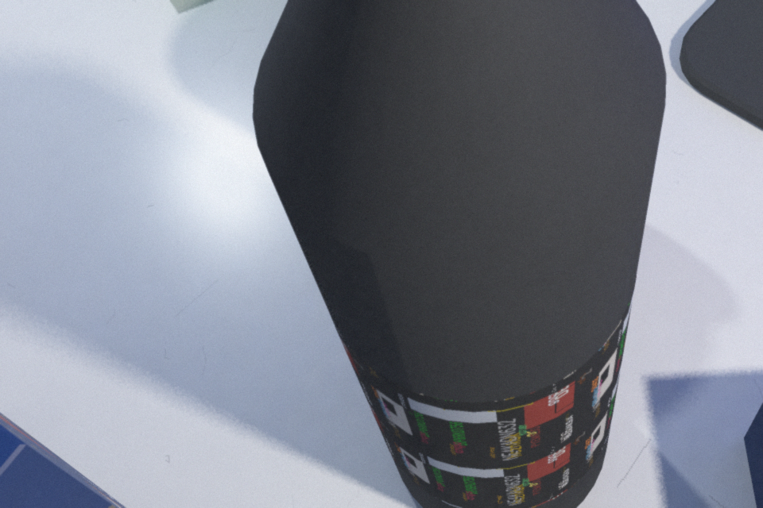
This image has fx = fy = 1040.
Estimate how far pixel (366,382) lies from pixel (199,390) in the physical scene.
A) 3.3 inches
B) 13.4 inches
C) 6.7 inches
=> C)
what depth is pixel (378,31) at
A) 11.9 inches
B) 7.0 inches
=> B)
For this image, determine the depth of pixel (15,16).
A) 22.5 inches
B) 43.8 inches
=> A)
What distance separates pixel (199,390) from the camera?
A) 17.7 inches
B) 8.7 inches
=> A)
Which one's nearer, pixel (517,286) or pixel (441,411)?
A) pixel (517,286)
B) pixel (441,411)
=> A)
